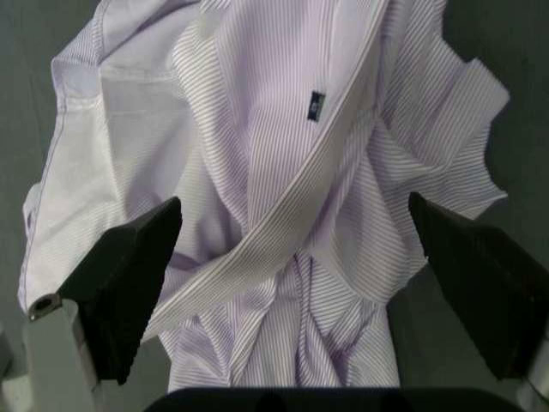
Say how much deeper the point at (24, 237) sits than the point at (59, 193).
2.3 in

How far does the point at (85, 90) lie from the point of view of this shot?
10.4 in

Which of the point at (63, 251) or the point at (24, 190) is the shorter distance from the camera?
The point at (63, 251)

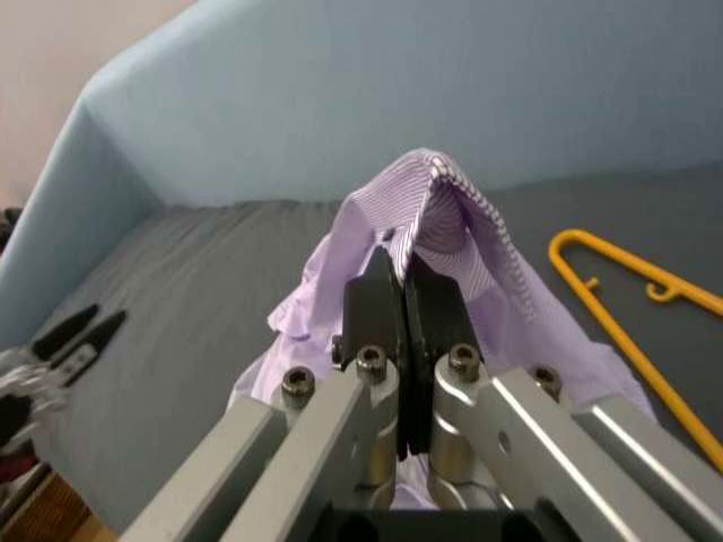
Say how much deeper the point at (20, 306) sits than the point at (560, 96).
23.8 in

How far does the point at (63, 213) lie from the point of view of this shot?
47.1 in

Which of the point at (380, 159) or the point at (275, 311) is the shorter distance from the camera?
The point at (275, 311)

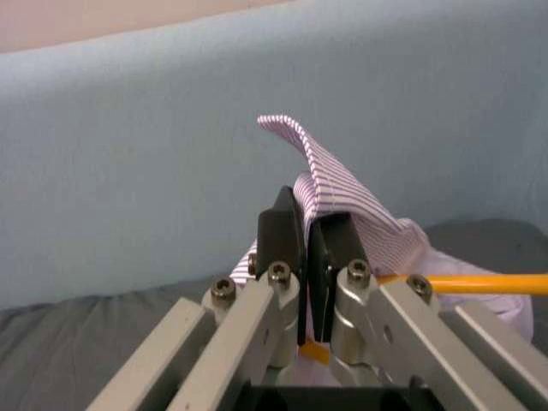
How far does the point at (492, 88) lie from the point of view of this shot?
20.4 in

